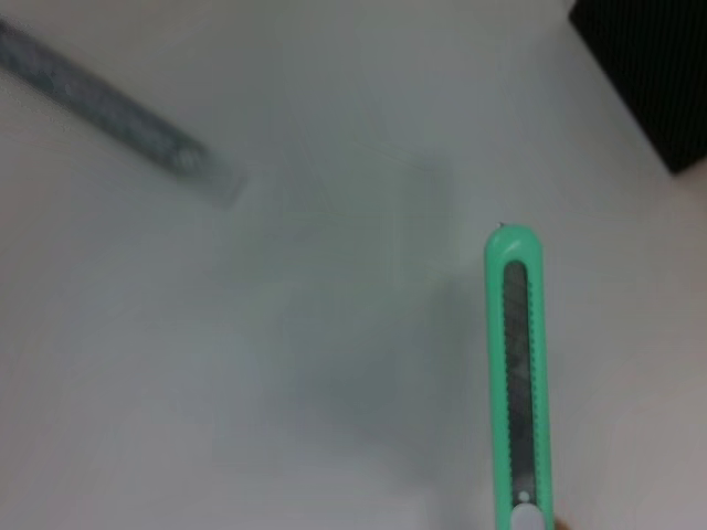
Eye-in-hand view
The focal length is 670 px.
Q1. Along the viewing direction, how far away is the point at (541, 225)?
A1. Depth: 0.241 meters.

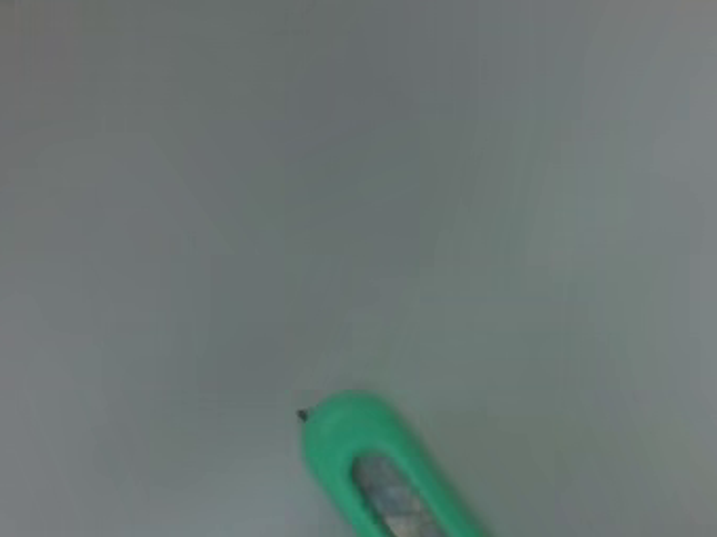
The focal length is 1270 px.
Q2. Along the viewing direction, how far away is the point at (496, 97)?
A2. Depth: 0.197 meters.

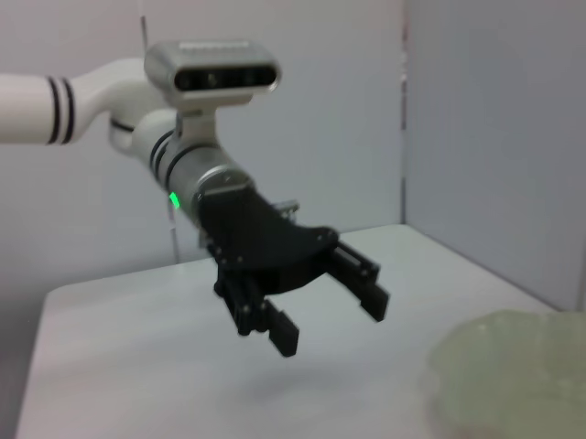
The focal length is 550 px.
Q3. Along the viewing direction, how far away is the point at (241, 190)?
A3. Depth: 0.420 meters.

